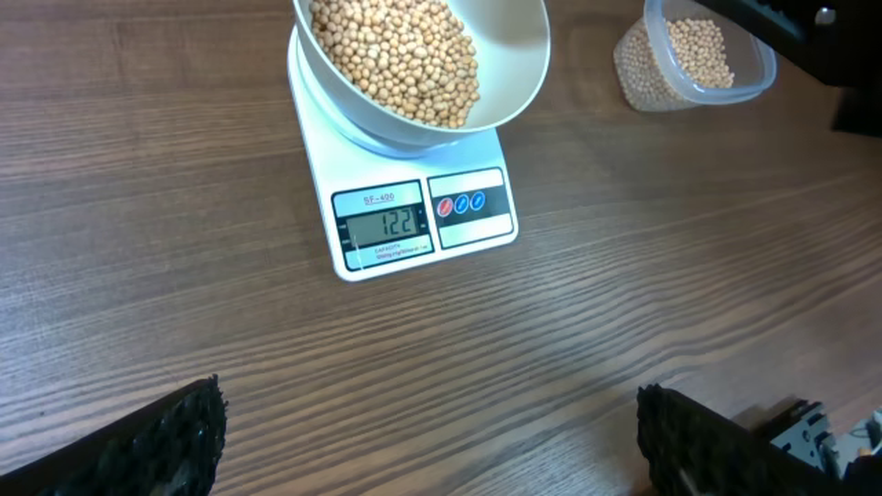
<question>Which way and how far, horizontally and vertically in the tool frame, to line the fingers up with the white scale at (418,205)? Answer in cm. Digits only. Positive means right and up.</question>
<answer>[-2, -4]</answer>
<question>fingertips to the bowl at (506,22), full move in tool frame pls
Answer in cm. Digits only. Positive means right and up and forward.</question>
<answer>[5, 8, 29]</answer>
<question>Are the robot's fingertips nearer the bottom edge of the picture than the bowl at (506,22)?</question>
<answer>Yes</answer>
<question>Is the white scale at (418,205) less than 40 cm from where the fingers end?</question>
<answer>Yes</answer>
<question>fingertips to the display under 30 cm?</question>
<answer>Yes</answer>
